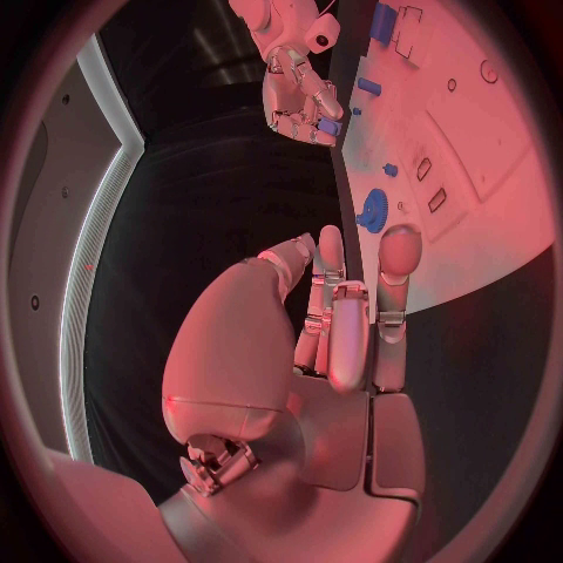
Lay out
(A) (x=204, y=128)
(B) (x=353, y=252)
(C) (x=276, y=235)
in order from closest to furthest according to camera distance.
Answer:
(B) (x=353, y=252) → (C) (x=276, y=235) → (A) (x=204, y=128)

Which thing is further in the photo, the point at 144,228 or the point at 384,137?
the point at 144,228

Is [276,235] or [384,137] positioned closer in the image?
[384,137]

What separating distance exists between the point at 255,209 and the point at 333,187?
431 mm

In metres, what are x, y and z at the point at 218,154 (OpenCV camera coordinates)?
(-0.417, -0.650, 0.844)

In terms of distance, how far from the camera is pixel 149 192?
32.52 inches

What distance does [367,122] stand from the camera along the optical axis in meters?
0.224

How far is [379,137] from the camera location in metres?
0.198

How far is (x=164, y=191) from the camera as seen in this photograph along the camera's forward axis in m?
0.815

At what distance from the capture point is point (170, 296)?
679 millimetres

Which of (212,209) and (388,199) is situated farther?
(212,209)

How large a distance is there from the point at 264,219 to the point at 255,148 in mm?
434

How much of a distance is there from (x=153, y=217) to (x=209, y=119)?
30.27 inches

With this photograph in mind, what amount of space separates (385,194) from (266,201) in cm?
64.5

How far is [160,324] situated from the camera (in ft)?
2.139

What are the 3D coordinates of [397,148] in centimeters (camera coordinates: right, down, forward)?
(15.8, -15.0, 16.0)

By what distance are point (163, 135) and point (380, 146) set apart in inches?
67.52

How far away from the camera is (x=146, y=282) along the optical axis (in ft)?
2.294

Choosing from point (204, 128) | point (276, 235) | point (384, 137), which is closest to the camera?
point (384, 137)

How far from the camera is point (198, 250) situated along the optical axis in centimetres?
72.1

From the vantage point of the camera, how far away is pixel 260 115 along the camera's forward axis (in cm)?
90.9

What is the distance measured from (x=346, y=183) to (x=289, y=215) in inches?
15.55

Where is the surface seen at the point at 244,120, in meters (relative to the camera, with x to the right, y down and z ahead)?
(-0.286, -0.933, 0.905)
